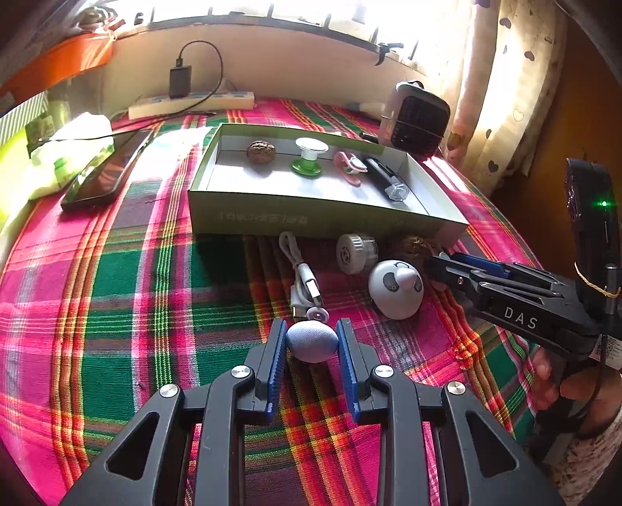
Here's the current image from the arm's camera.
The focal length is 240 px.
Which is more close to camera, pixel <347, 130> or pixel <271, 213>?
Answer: pixel <271, 213>
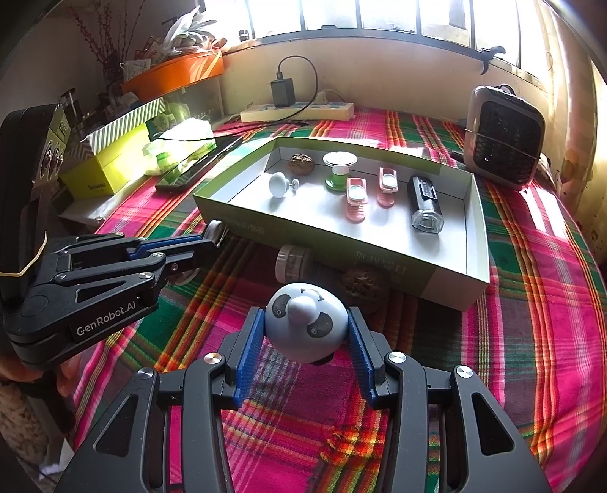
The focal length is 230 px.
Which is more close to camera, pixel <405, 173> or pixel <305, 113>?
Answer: pixel <405, 173>
